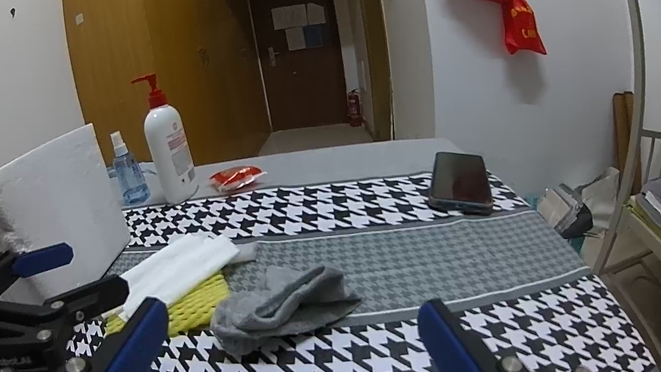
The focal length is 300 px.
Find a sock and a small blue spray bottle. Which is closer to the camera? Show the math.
Sock: at (282, 312), depth ~ 17.2 cm
Small blue spray bottle: at (127, 174), depth ~ 45.4 cm
Depths: 17.2 < 45.4
Closer to the camera: sock
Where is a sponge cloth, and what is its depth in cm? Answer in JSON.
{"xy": [189, 307], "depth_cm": 21.7}
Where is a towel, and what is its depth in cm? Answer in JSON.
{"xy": [184, 268], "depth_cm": 23.9}
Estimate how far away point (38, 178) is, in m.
0.20
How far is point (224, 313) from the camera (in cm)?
18.6
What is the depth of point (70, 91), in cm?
127.0
